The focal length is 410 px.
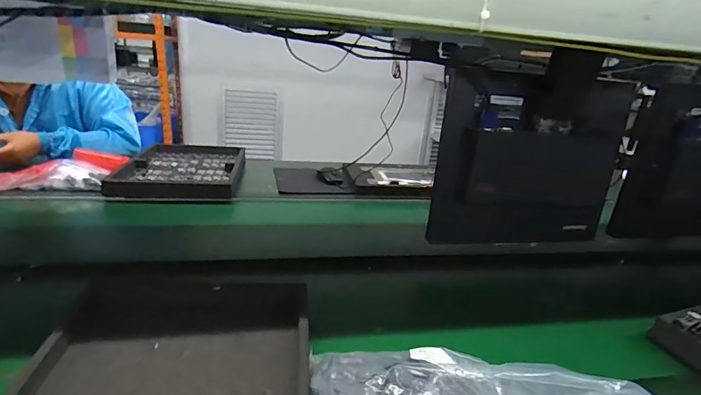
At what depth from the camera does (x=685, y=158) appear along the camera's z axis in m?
0.763

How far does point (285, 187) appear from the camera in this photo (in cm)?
111.9

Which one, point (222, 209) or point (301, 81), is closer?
point (222, 209)

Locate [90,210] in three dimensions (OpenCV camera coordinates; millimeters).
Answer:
(-625, 31, 984)

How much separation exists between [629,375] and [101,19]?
3.701ft

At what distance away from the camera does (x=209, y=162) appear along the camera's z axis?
125.5 cm

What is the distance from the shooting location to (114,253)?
1.329 meters

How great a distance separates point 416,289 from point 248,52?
2.353m

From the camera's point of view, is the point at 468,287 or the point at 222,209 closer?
the point at 468,287

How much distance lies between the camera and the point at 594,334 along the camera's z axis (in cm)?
62.5

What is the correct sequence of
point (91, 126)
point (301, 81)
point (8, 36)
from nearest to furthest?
point (8, 36), point (91, 126), point (301, 81)

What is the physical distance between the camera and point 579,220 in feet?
2.710

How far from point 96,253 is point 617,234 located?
1.464 metres

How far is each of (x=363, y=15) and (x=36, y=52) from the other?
852 mm

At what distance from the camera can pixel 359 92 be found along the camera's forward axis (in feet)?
9.219

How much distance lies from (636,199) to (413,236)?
46.9cm

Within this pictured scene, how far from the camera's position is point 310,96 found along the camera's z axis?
2.885 metres

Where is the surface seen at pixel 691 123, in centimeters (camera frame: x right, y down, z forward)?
(63.4, -13.7, 76.1)

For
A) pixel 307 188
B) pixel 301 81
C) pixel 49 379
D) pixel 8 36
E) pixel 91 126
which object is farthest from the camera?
pixel 301 81

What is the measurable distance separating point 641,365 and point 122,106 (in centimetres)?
147.6

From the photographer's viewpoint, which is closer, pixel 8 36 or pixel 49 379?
pixel 49 379

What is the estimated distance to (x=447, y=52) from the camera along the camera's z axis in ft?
2.871

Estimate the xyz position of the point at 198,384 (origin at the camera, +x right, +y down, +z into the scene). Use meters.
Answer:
(-0.172, 0.211, 0.462)
